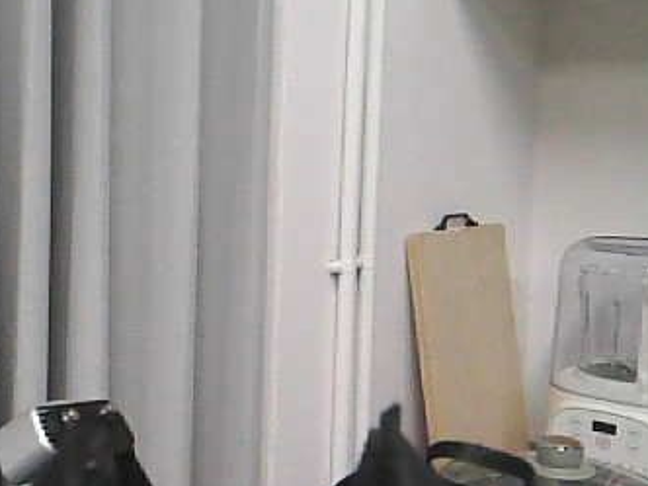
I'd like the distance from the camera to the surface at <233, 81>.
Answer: 96.3 centimetres
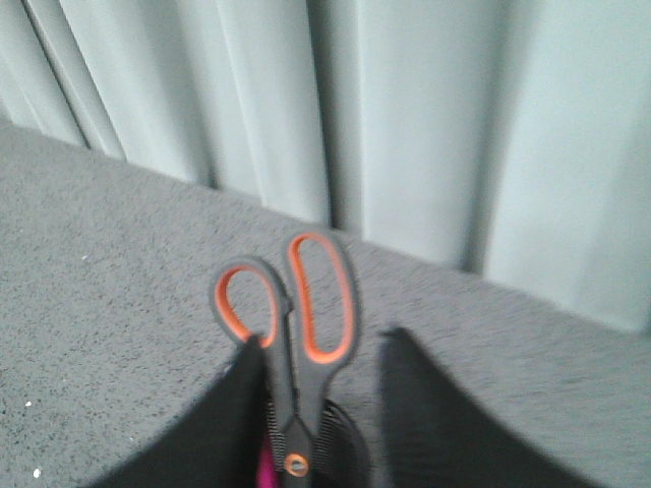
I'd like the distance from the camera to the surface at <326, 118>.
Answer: 42.7 centimetres
